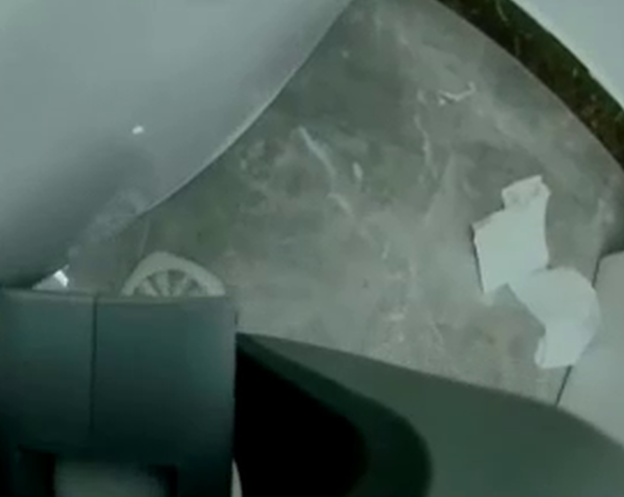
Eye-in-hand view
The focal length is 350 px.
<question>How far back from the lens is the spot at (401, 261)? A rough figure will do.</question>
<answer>0.50 m</answer>
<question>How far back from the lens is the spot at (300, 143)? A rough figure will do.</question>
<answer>0.47 m</answer>
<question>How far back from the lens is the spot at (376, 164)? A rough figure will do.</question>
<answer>0.50 m</answer>
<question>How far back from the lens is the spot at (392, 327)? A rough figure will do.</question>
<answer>0.49 m</answer>
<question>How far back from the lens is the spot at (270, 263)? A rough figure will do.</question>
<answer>0.44 m</answer>
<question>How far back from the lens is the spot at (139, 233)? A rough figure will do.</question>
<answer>0.39 m</answer>
